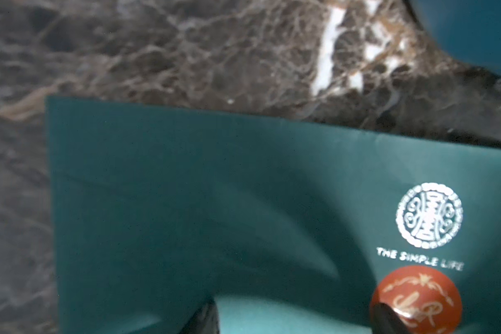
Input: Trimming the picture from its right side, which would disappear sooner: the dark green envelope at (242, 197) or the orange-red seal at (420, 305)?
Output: the orange-red seal
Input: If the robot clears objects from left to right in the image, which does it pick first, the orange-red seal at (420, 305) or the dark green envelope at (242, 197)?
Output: the dark green envelope
